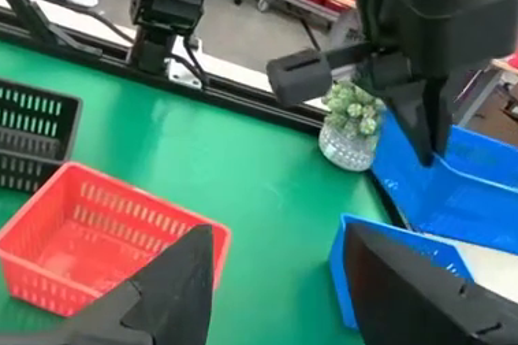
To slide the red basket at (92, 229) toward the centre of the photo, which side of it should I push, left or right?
left
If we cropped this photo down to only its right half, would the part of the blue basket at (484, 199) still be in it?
yes
